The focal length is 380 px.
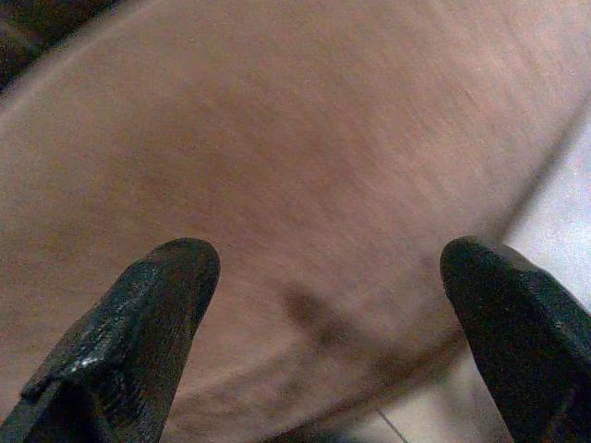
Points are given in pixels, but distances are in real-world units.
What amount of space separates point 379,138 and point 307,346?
10.1 cm

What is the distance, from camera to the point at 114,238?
181 mm

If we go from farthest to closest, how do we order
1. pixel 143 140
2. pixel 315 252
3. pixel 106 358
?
1. pixel 143 140
2. pixel 315 252
3. pixel 106 358

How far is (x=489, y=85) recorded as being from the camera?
6.76 inches

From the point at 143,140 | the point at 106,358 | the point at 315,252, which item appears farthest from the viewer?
the point at 143,140

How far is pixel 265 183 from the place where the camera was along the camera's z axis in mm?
172

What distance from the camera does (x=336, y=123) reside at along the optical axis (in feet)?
0.575

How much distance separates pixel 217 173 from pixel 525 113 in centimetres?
14.5

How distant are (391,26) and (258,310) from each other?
6.29 inches

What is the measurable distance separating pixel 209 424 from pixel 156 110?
17.4 cm

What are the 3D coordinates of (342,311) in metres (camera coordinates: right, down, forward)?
(0.020, 0.040, 0.168)

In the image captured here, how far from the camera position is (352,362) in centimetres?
19.2

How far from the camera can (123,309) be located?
0.210ft

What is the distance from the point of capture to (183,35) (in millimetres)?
255

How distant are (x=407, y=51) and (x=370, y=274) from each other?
112 millimetres

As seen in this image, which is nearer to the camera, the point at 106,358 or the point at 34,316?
the point at 106,358

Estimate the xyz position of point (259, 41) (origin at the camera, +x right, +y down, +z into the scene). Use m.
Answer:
(-0.023, -0.107, 0.221)

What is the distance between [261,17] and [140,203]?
0.469ft

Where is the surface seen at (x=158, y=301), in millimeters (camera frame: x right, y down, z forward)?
(-26, 15, 69)

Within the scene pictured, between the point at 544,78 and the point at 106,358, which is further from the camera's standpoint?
the point at 544,78

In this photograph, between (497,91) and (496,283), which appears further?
(497,91)

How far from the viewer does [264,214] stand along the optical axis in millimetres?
167

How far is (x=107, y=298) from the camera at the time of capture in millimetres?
67
